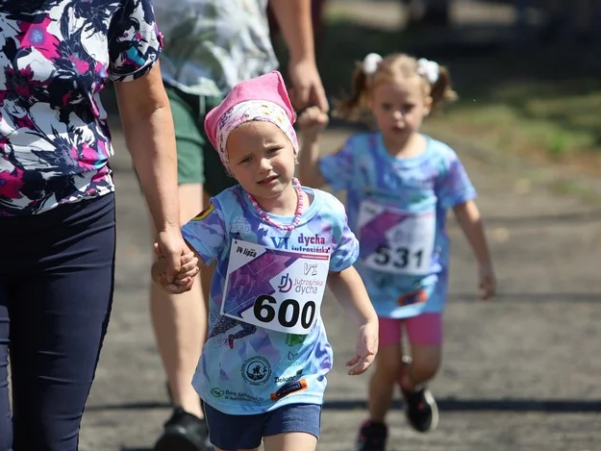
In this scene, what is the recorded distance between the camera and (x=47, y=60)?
7316 mm

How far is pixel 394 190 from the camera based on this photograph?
11472 millimetres

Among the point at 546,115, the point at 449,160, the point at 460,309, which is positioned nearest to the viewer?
the point at 449,160

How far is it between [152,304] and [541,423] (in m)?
2.16

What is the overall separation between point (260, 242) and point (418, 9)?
2935 cm

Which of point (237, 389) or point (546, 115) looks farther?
point (546, 115)

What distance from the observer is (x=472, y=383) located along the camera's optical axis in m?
13.9

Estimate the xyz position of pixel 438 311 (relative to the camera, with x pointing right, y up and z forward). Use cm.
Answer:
(50, -31, 1165)

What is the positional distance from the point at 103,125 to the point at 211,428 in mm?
950

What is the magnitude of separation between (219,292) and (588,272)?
972 cm

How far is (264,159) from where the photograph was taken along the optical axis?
8061 mm

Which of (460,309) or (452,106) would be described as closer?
(460,309)

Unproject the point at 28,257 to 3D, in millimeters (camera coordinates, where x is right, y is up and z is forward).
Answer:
(-641, -75, 7518)

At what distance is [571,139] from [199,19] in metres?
13.9

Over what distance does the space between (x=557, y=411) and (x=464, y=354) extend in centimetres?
187

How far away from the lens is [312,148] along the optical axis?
10968 mm

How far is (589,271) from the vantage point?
17.9m

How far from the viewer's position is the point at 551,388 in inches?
538

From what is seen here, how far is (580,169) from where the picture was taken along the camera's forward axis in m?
22.9

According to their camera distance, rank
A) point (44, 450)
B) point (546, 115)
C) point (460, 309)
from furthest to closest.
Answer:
point (546, 115) > point (460, 309) > point (44, 450)

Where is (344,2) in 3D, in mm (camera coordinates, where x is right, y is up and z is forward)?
(619, 3121, 44671)

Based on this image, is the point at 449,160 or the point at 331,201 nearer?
the point at 331,201

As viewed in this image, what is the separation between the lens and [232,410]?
8.11 meters
